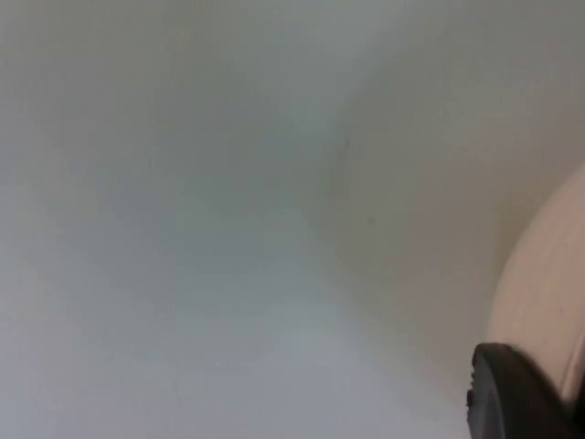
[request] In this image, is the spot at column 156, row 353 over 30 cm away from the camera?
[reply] no
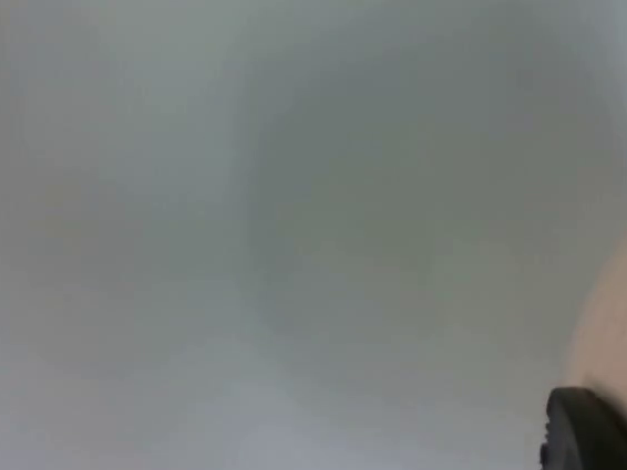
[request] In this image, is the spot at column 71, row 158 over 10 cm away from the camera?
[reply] yes
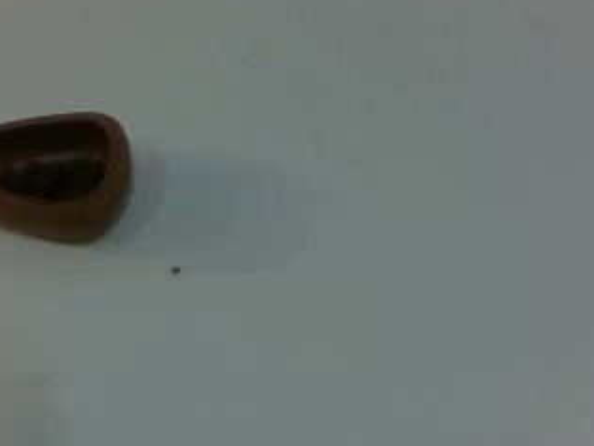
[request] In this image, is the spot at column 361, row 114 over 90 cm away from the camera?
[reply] no
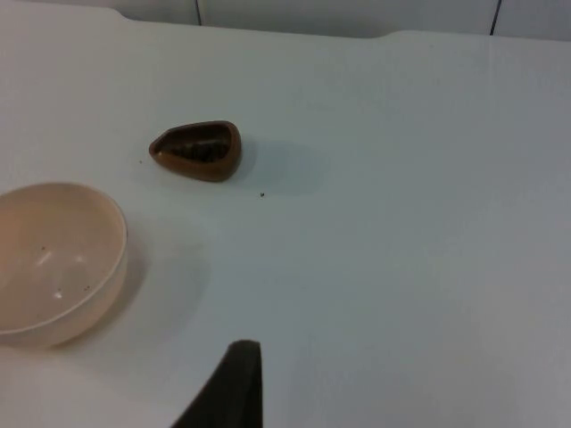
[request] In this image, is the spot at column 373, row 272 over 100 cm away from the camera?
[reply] no
